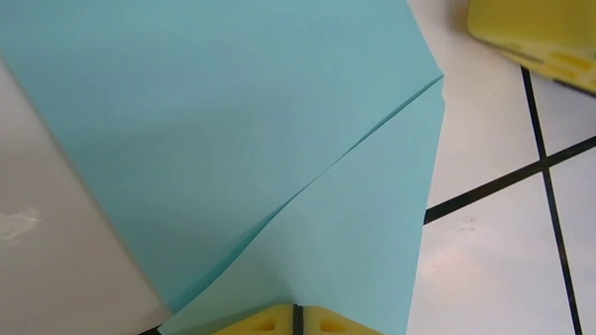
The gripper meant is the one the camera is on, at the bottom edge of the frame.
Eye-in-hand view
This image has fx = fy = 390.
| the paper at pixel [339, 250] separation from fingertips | 22 mm |
